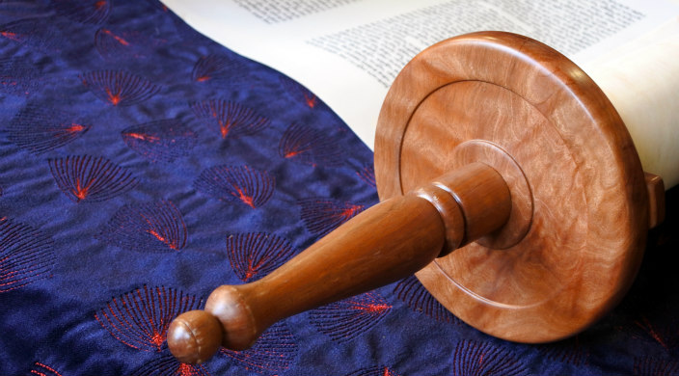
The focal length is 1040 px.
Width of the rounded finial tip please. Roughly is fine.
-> 1 inch.
